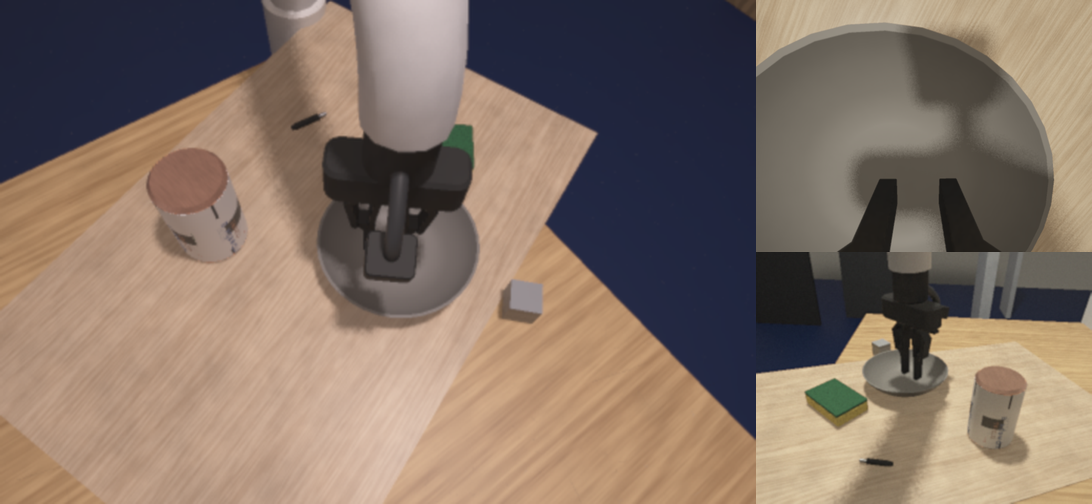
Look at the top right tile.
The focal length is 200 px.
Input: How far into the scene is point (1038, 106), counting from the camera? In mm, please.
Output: That's 133mm.
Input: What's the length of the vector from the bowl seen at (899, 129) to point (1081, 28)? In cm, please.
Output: About 12.4cm.
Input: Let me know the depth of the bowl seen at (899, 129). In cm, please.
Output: Roughly 12.8cm from the viewpoint.
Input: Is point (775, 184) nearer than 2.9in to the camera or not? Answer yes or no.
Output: no
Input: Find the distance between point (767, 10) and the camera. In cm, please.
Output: The depth is 11.1cm.
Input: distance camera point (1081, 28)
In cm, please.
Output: 12.1cm or so.
